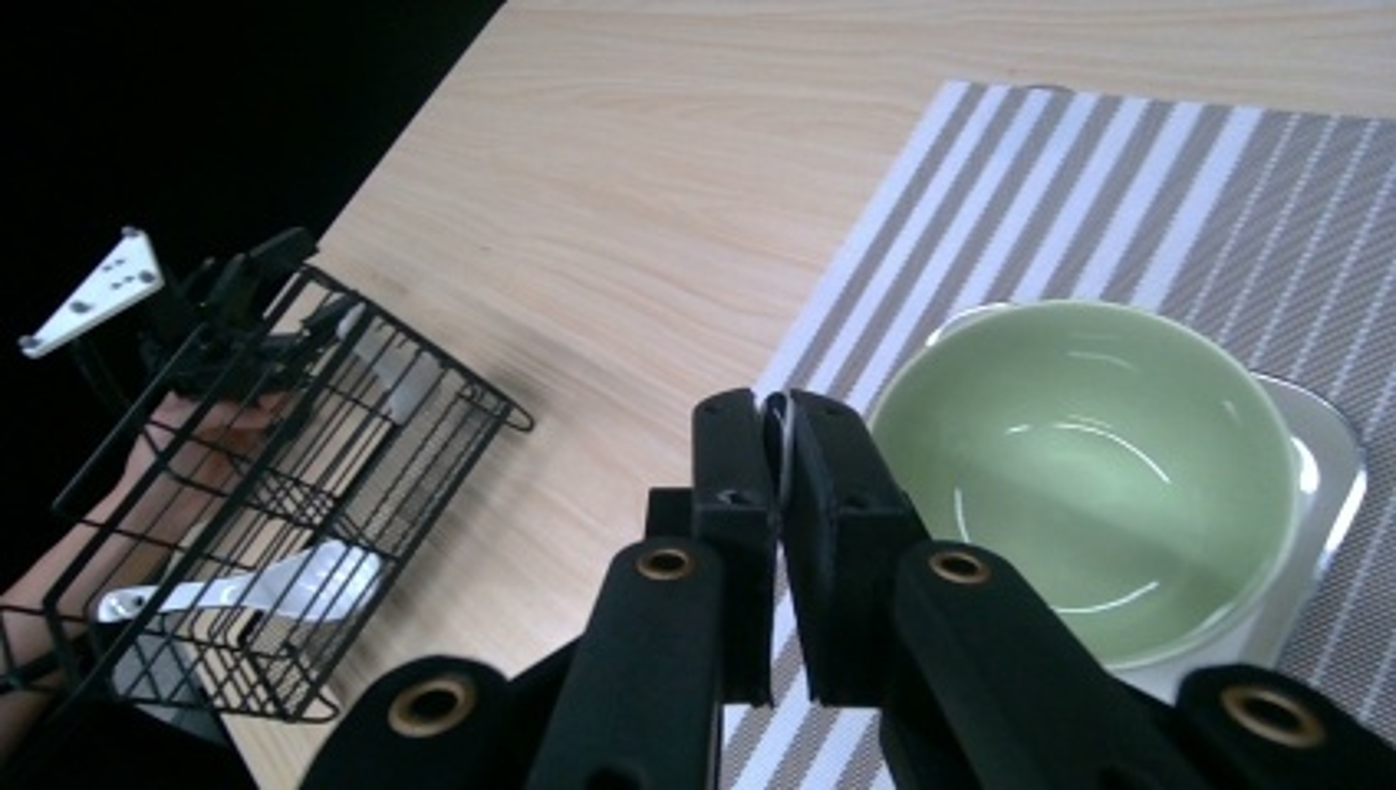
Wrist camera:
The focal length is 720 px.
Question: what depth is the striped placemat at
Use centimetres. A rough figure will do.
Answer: Around 29 cm

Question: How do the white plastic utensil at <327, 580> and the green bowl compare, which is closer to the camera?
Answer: The green bowl

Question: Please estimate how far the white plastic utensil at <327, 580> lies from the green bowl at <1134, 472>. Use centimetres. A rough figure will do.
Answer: Around 37 cm

